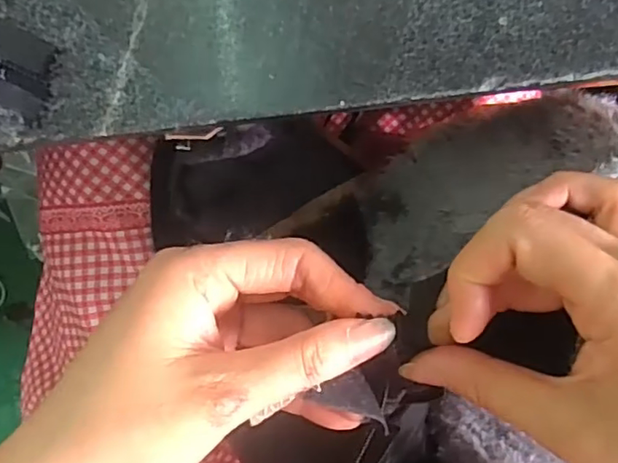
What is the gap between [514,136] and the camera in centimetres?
27.7

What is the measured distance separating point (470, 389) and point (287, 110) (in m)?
0.116

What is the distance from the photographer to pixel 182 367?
0.183 m

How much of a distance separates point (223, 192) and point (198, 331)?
0.130 metres

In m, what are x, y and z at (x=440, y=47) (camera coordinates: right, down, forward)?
(0.048, -0.067, 0.202)

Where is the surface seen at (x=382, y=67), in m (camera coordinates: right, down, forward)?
(0.027, -0.059, 0.203)

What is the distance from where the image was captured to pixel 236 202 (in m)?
0.318

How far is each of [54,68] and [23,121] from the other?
0.067 ft

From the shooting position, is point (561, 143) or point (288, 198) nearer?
point (561, 143)

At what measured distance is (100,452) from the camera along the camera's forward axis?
0.173m

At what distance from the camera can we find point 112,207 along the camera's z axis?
30.8 centimetres

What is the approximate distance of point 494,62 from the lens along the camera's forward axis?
20.3 centimetres

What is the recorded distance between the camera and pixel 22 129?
205mm

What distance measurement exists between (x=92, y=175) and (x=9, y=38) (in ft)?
0.363

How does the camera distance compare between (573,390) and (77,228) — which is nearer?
(573,390)

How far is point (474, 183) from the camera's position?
0.285m

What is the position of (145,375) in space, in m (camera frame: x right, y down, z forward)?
(-0.049, 0.043, 0.182)

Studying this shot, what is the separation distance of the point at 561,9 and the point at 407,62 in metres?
0.061

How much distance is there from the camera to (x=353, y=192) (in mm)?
345

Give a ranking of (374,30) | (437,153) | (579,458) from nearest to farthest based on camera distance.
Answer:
(579,458) < (374,30) < (437,153)

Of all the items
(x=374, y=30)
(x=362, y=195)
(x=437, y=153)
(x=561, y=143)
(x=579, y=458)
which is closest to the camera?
(x=579, y=458)

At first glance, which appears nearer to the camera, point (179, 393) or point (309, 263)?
point (179, 393)

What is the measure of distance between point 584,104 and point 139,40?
19.7cm
